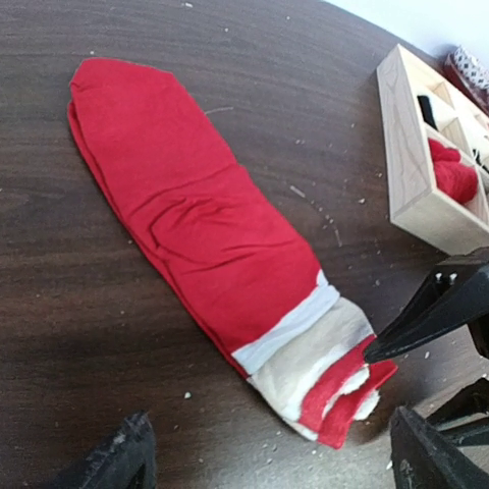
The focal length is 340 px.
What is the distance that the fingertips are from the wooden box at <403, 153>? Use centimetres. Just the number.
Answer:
27.0
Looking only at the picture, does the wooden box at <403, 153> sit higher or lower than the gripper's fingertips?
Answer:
higher
